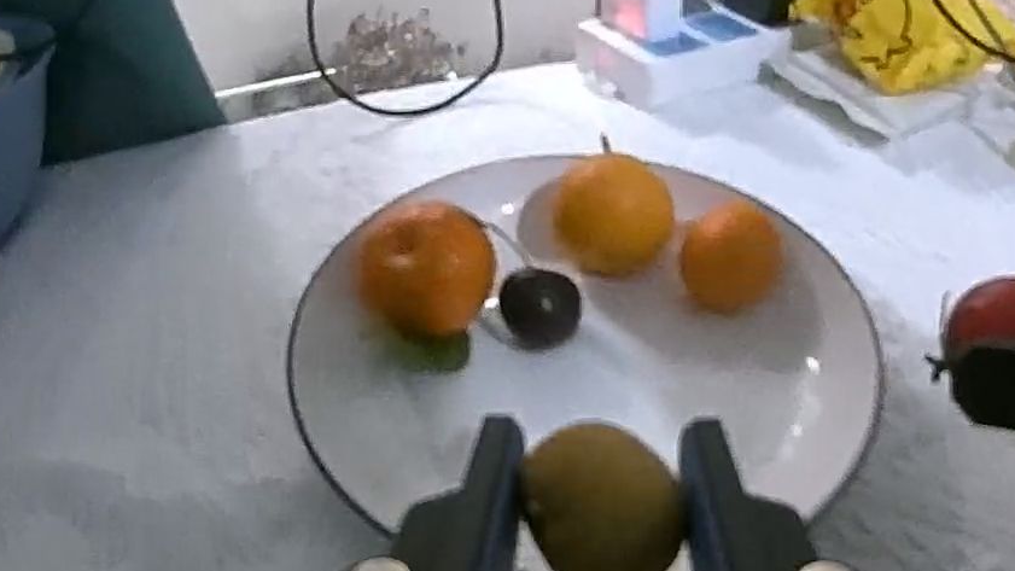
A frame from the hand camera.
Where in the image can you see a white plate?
x=826, y=373
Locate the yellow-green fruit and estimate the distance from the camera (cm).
x=602, y=508, 10 centimetres
